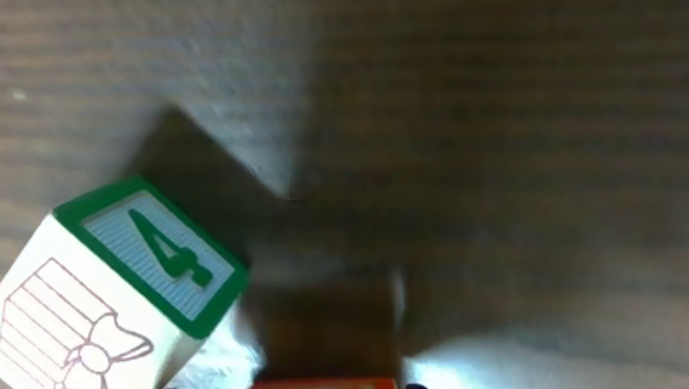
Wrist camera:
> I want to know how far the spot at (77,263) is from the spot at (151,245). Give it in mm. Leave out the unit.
13
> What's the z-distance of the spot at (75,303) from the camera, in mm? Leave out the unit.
83
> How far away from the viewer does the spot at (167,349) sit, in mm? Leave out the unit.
83
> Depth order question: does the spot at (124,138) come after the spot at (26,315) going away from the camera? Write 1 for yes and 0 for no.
1
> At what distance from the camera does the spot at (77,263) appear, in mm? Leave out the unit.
82
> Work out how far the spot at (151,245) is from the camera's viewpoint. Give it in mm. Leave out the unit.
92
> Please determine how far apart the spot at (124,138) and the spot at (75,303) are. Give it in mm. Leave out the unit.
35
